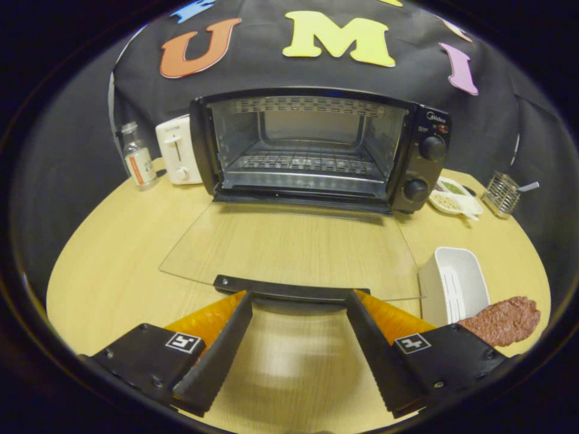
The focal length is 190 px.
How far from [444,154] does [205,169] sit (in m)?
0.332

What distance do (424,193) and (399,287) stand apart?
15.2 centimetres

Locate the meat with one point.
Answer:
(506, 319)

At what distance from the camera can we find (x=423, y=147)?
0.181 metres

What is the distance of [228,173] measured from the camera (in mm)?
285

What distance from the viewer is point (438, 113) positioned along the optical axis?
0.147 meters

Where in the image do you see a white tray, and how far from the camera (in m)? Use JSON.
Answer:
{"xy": [455, 283], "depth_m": 0.157}

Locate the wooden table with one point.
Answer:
[111, 271]

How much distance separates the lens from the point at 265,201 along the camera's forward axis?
28.6 cm

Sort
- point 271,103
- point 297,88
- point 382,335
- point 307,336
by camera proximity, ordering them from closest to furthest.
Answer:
point 382,335 → point 307,336 → point 297,88 → point 271,103

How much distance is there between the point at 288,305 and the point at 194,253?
0.470 ft

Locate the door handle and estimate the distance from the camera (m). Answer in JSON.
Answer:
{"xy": [291, 290], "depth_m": 0.154}

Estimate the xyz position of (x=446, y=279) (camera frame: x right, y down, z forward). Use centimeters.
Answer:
(19.0, 8.8, 16.5)

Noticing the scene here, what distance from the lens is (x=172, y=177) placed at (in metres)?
0.355

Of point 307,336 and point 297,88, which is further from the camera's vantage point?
point 297,88

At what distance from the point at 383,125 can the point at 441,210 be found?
0.210 m

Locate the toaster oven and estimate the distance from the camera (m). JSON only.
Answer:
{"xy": [313, 147], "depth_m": 0.400}

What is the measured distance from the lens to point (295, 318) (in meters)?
0.154

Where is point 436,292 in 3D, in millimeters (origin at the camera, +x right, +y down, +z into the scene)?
(136, 82, 128)

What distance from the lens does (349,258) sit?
0.213 m

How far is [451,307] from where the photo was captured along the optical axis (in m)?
0.132

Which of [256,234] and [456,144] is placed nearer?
[256,234]
